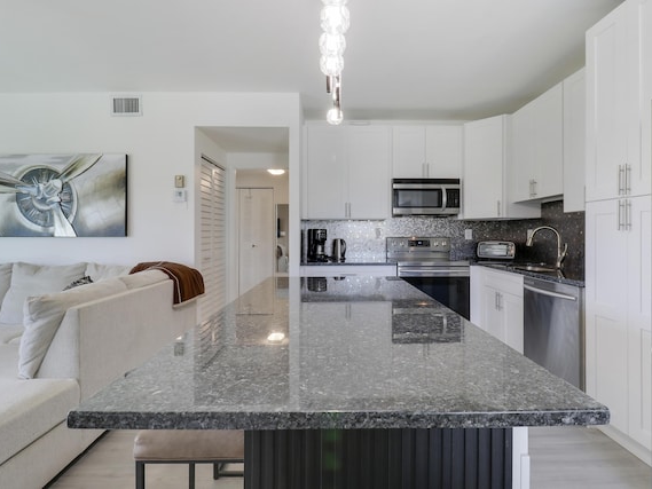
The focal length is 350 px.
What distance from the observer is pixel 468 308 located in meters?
3.54

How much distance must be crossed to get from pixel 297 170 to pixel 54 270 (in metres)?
2.29

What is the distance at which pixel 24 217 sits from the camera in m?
3.36

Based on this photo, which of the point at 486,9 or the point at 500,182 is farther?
the point at 500,182

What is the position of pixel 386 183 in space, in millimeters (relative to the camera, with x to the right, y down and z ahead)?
(656, -654, 3780)

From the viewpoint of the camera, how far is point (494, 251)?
3.67 m

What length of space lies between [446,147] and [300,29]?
6.79 feet

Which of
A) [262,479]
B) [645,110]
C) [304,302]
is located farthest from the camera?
[645,110]

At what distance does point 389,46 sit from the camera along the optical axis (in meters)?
2.55

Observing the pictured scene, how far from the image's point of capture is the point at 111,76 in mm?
3051

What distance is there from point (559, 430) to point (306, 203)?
2.79m

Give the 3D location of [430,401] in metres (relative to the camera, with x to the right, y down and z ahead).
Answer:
(0.15, 0.23, 0.51)

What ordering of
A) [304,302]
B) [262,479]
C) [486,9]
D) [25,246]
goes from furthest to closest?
[25,246] > [486,9] > [304,302] > [262,479]

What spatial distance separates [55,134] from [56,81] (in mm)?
494

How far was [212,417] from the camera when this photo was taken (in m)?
0.47

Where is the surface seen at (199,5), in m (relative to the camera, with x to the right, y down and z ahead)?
(-0.77, -1.46, 2.14)

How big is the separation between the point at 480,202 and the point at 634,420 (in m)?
2.27

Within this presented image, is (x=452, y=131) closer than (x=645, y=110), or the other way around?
(x=645, y=110)

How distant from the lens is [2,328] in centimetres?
260

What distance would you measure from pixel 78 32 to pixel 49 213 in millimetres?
1751

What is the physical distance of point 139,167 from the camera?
3396 millimetres

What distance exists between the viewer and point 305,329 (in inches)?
36.2

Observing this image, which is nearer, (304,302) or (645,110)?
(304,302)
